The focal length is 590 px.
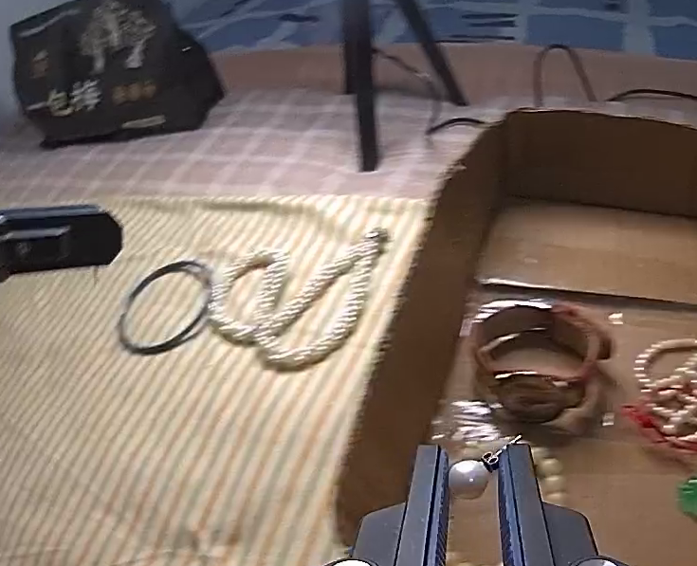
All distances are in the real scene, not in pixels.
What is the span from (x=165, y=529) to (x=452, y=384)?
0.508ft

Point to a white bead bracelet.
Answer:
(694, 389)

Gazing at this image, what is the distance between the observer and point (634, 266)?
286mm

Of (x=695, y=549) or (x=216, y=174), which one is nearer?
(x=695, y=549)

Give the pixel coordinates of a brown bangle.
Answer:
(538, 365)

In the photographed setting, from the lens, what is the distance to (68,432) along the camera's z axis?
0.302m

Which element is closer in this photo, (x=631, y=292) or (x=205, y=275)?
(x=631, y=292)

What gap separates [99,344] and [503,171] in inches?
10.75

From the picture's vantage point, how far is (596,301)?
0.908 ft

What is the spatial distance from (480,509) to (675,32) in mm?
596

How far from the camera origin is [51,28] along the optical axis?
51.0 centimetres

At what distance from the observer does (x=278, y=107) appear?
1.707ft

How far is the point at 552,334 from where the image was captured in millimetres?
267

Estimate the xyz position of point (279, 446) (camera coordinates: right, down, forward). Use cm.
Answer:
(-3.4, 7.6, 26.7)

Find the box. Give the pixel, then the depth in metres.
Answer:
(391, 365), 0.222 metres

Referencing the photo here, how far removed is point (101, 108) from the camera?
1.750 feet

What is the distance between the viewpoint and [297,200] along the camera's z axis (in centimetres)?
38.7

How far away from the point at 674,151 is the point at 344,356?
216mm

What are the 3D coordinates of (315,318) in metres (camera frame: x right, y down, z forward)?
(-0.018, 0.019, 0.322)

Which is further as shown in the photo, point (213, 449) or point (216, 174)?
point (216, 174)
